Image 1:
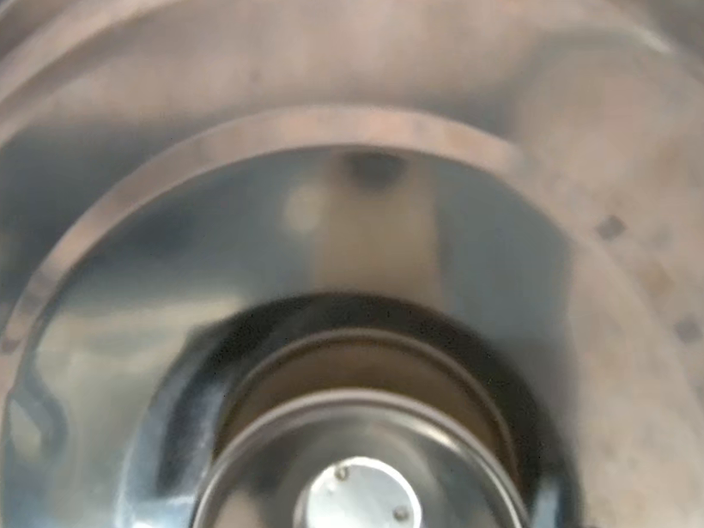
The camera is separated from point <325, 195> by 0.111 m.
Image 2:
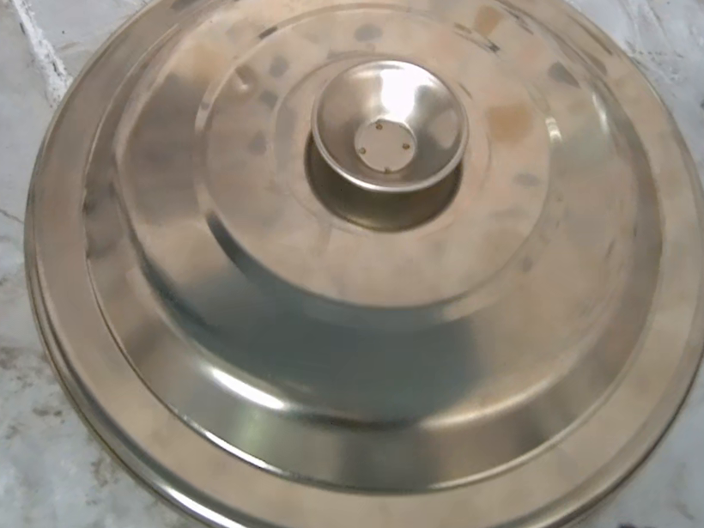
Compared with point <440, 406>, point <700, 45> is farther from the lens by 0.085 m.
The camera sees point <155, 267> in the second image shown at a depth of 0.203 m.
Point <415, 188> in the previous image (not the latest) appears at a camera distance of 0.110 m.
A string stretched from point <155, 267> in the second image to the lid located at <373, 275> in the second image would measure 0.076 m.
